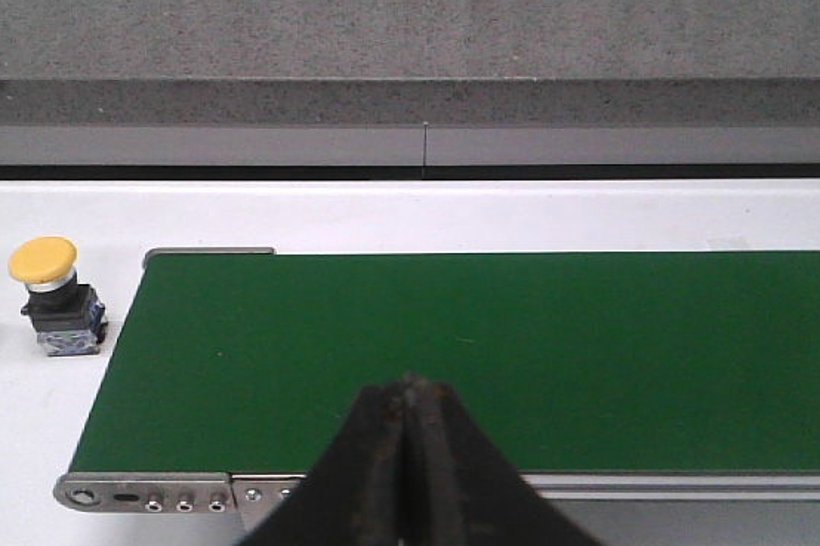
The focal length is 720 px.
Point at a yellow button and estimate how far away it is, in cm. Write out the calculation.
Location: (45, 261)
Edges: (9, 260), (74, 260)
Apparent span = 74 − 9 = 65 px
Real span ≈ 3.7 cm
Distance from the camera = focal length × real span ÷ apparent span = 720 × 3.7 ÷ 65 = 41.0 cm
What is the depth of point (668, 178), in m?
0.612
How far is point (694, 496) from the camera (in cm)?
34.2
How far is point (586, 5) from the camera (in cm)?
63.2
